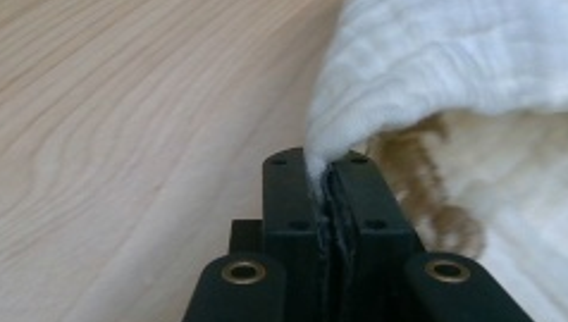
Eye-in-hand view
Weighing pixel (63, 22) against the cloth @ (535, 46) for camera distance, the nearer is the cloth @ (535, 46).
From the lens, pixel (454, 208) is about 0.135 meters away.
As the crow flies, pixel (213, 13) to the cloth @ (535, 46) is 0.110 meters.
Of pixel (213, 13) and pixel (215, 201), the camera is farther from pixel (213, 13).
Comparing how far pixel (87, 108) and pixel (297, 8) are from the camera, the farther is pixel (297, 8).
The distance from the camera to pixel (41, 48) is 0.175 meters.
